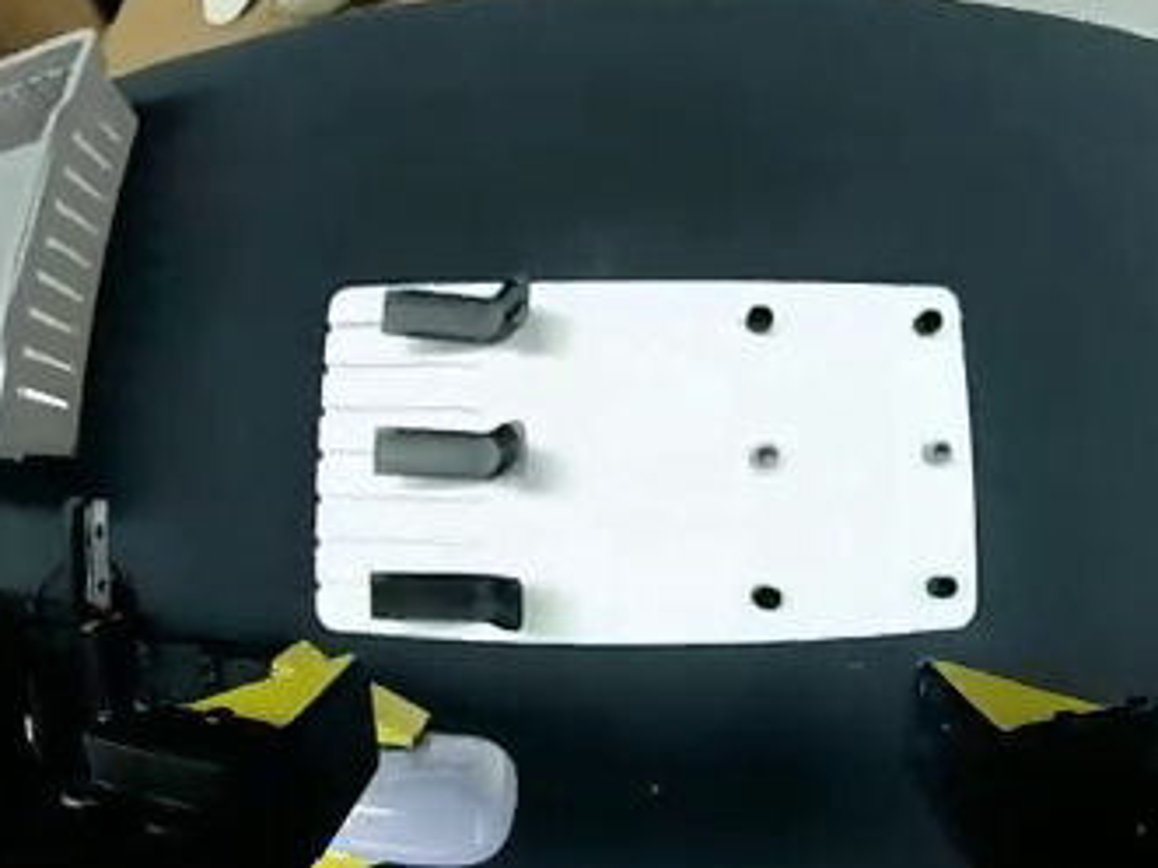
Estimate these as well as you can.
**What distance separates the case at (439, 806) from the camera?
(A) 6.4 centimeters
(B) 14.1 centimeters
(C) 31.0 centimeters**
B

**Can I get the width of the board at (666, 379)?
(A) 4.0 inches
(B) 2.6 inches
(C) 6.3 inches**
C

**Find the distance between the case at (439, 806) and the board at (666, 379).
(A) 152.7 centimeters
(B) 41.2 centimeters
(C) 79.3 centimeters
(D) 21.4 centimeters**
D

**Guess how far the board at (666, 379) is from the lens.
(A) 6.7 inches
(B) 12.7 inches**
B

